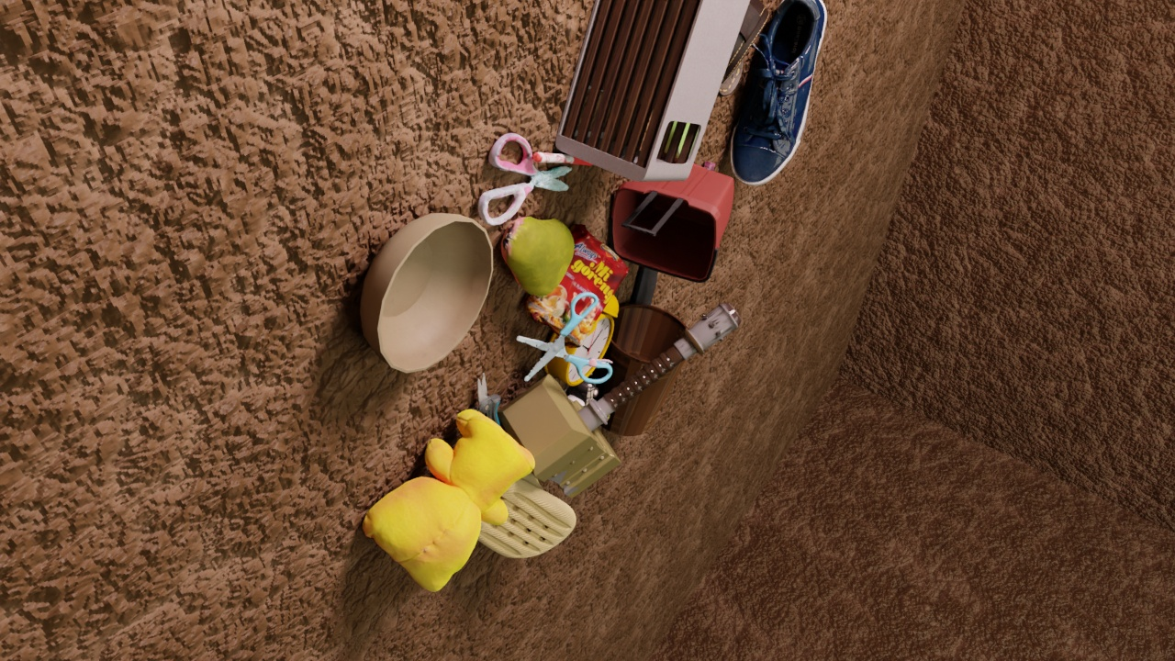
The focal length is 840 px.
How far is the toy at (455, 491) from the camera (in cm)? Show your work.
Edges: (508, 434), (393, 560)
Actual size across the line of sight ≈ 19.1 cm
Apparent size = √((508 - 393)² + (560 - 434)²) = 171 px
Distance = focal length · actual size / apparent size = 840 · 19.1 / 171 = 93.8 cm
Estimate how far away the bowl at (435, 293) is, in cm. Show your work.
Edges: (424, 215), (424, 370)
Actual size across the line of sight ≈ 14.2 cm
Apparent size = 370 - 215 = 155 px
Distance = focal length · actual size / apparent size = 840 · 14.2 / 155 = 77.0 cm
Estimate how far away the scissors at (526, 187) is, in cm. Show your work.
Edges: (503, 134), (503, 224)
Actual size across the line of sight ≈ 9.6 cm
Apparent size = 224 - 134 = 90 px
Distance = focal length · actual size / apparent size = 840 · 9.6 / 90 = 89.6 cm
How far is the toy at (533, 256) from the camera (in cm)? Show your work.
Edges: (538, 219), (538, 296)
Actual size across the line of sight ≈ 8.6 cm
Apparent size = 296 - 219 = 77 px
Distance = focal length · actual size / apparent size = 840 · 8.6 / 77 = 93.8 cm
